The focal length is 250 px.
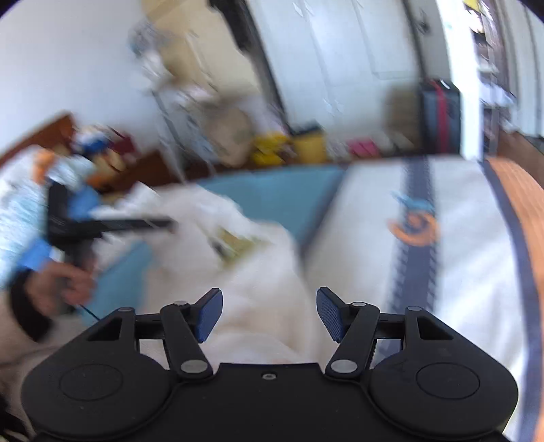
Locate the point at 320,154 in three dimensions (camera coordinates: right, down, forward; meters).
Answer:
(0.336, -0.541, 1.583)

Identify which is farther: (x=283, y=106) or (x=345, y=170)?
(x=283, y=106)

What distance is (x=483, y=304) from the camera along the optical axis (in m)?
0.218

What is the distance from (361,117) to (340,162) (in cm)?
42.7

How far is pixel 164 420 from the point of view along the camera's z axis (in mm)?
40

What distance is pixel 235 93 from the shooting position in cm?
184.0

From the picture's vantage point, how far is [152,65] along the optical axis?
1.459 m

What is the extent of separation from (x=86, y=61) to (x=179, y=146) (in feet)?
3.713

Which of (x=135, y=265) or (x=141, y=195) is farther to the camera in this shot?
(x=141, y=195)

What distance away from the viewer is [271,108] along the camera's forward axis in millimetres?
1826

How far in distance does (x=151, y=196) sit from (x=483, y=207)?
87.9 cm

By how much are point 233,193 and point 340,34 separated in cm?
153.8

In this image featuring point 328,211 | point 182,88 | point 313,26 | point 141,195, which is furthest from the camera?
point 182,88

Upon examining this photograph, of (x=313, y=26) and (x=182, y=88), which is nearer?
(x=313, y=26)

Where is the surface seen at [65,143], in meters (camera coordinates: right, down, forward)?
(-1.235, -0.569, 1.104)

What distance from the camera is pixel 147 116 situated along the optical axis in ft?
5.745

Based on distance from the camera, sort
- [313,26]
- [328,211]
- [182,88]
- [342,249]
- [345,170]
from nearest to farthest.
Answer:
[342,249] → [328,211] → [345,170] → [313,26] → [182,88]

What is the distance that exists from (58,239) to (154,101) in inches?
81.42

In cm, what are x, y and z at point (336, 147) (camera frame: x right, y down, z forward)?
(47.8, -63.8, 167.8)

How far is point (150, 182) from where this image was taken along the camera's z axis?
143.6cm

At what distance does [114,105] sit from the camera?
4.750ft

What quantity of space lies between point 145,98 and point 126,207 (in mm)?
1513

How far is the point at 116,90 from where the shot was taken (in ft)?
4.696
